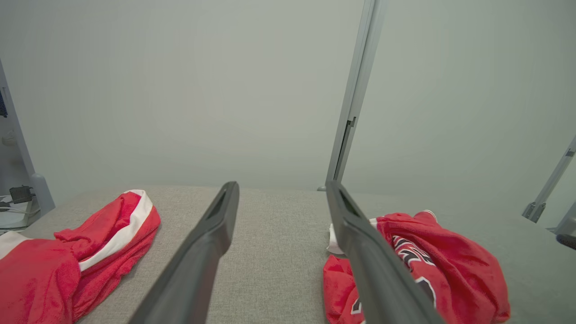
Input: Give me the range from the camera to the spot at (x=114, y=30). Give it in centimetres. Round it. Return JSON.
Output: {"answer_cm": 55}
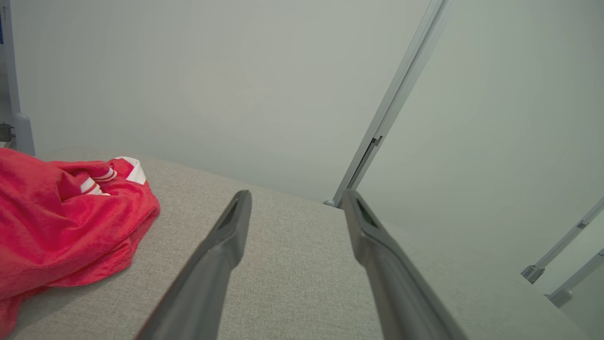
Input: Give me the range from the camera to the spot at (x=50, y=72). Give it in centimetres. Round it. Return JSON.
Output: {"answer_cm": 57}
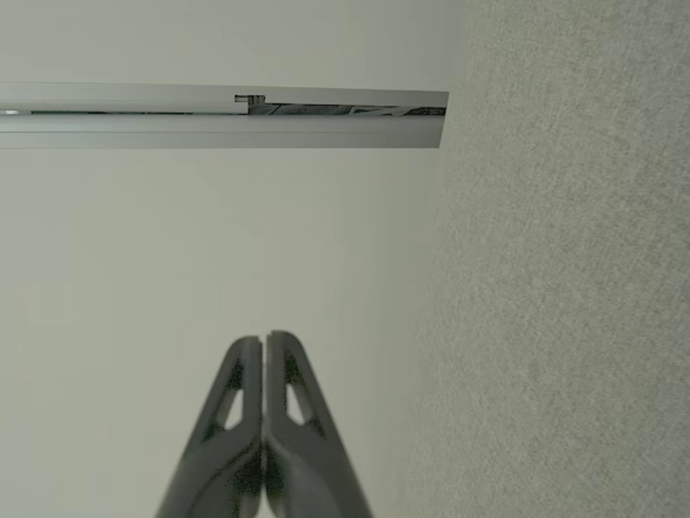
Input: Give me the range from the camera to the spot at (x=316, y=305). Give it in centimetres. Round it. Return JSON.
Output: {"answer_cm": 78}
